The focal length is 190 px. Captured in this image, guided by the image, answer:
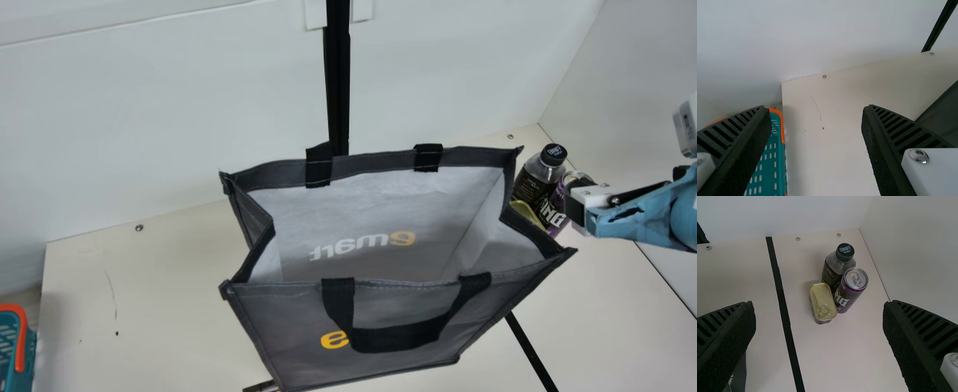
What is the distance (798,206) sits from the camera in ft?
1.705

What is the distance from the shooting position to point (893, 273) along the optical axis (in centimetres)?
53.3

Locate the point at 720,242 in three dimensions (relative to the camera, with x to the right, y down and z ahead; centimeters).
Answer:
(-31.2, -15.0, 55.4)

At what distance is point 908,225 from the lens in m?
0.448

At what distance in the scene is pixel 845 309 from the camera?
49.9 centimetres

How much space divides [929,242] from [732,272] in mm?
500

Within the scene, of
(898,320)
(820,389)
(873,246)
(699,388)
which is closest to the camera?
(699,388)

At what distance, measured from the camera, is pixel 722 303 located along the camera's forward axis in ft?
1.579

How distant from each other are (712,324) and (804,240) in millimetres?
554

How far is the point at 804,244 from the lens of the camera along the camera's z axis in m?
0.603

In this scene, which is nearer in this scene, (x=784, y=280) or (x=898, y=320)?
(x=898, y=320)

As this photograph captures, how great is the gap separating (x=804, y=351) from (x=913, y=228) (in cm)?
39.3

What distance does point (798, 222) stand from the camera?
0.570 metres

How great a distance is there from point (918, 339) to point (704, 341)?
0.088m

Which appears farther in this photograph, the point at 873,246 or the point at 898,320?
the point at 873,246

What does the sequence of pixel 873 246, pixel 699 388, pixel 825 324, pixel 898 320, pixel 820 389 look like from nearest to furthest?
pixel 699 388 < pixel 898 320 < pixel 820 389 < pixel 825 324 < pixel 873 246

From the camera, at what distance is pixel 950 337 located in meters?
0.075

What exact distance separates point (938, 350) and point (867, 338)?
0.452 m

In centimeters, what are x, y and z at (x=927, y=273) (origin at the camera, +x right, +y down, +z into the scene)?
(22.7, -4.6, 41.9)

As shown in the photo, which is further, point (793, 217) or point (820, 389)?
point (793, 217)

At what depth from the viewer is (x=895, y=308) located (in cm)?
10.0

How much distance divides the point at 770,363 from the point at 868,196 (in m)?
0.531

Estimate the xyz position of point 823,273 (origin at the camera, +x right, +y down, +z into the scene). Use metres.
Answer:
(-0.010, -0.053, 0.491)
